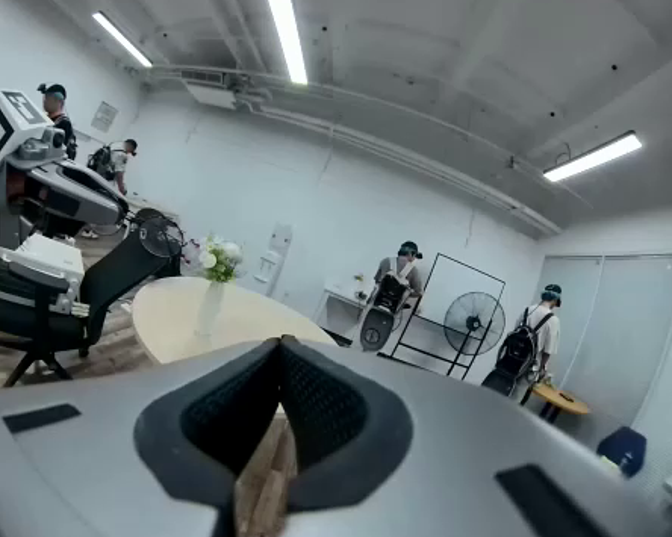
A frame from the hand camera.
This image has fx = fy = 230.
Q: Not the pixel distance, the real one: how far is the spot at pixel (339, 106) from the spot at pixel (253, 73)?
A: about 1.53 m
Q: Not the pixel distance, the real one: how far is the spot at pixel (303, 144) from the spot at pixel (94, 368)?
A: about 3.67 m
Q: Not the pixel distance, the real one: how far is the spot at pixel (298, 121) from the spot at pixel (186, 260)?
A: about 2.68 m
